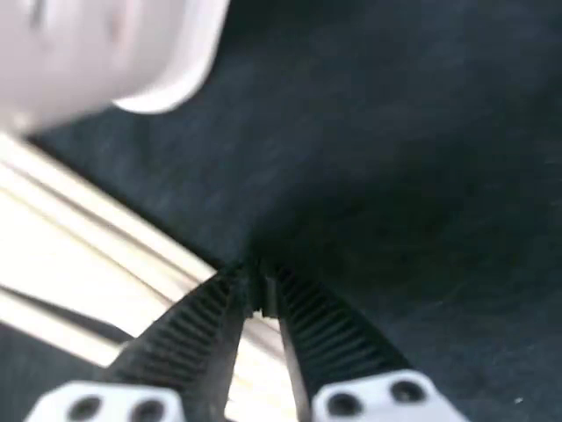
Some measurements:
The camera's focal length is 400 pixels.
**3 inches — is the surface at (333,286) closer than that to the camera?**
No

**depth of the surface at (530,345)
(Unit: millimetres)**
Close to 132 millimetres.

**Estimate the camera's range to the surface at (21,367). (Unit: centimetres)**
It's about 14.7 centimetres away.

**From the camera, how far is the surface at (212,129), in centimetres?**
About 11.1 centimetres from the camera.

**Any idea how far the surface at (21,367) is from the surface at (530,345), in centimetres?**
Somewhere around 17.9 centimetres.

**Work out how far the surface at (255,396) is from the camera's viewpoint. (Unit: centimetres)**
Around 14.5 centimetres.

